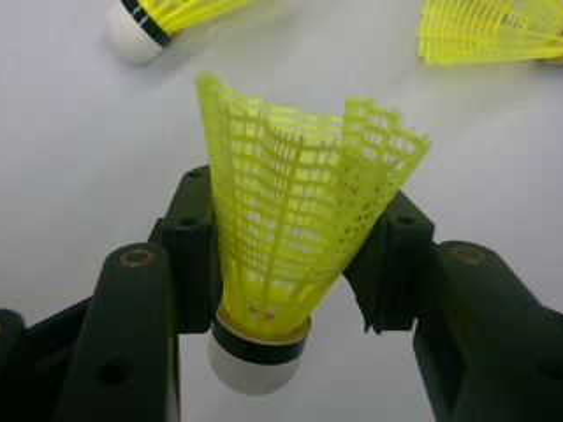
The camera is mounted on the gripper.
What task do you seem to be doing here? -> Picking up shuttlecocks
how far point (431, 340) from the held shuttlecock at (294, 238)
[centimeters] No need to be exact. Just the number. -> 3
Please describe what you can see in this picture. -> A yellow shuttlecock with a white base and a dark band sits between two dark gripper fingers, while two other yellow shuttlecocks are partly visible at the top over a whitish surface.
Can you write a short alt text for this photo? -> A dark gripper around a yellow shuttlecock above a pale surface, with two more shuttlecocks nearby.
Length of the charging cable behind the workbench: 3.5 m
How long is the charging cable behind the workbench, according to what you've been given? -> The charging cable is 3.5 m long.
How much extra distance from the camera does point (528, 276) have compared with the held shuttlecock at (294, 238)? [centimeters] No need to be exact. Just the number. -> 11
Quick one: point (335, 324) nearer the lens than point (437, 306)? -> no
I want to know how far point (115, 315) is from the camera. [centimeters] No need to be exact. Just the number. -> 6
